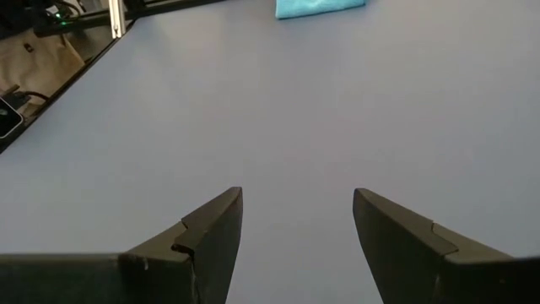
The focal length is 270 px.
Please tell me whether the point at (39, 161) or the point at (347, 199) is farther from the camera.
The point at (39, 161).
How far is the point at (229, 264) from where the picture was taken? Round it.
0.08m.
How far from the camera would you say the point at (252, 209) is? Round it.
0.20m.
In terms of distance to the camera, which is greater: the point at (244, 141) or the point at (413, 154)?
The point at (244, 141).
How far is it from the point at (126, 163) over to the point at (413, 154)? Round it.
0.26m.
